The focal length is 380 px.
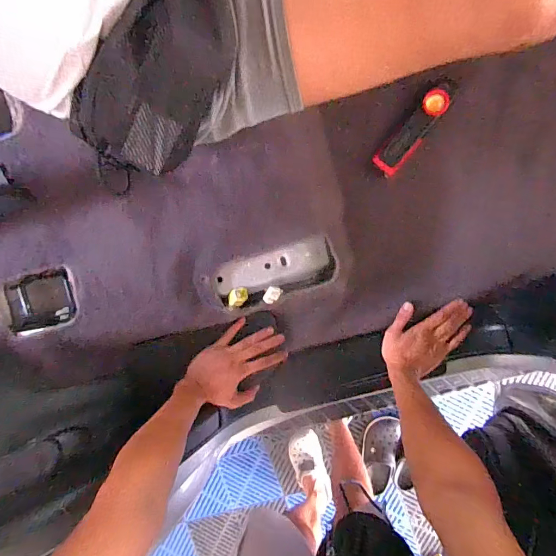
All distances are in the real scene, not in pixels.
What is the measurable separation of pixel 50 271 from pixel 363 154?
0.537 meters

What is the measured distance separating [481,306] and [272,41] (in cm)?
54.6

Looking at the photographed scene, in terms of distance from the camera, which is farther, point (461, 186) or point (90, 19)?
point (461, 186)

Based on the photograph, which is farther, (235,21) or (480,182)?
(480,182)

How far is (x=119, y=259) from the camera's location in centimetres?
56.8

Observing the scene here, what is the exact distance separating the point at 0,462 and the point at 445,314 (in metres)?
0.696

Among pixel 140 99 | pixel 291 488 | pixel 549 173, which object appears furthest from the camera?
pixel 291 488

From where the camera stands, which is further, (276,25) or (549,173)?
(549,173)

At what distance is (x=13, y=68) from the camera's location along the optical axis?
1.163 ft

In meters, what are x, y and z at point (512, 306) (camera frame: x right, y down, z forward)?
(0.395, 0.047, 0.644)

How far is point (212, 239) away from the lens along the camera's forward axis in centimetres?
55.9

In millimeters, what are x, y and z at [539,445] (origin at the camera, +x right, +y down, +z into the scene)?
(369, 237, 537)

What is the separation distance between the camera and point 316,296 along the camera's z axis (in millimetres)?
706

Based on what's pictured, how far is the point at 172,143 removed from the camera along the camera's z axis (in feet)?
1.348

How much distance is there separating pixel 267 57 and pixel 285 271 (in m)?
0.290

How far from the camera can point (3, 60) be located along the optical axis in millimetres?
346

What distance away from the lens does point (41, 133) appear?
562 millimetres

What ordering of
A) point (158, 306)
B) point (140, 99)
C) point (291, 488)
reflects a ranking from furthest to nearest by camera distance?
1. point (291, 488)
2. point (158, 306)
3. point (140, 99)

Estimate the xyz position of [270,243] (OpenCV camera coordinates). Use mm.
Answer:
(-11, -50, 563)

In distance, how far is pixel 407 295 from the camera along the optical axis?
696 mm

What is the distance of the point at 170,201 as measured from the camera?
55.1 cm

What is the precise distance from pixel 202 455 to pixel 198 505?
2.867 feet

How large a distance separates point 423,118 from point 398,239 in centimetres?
20.0
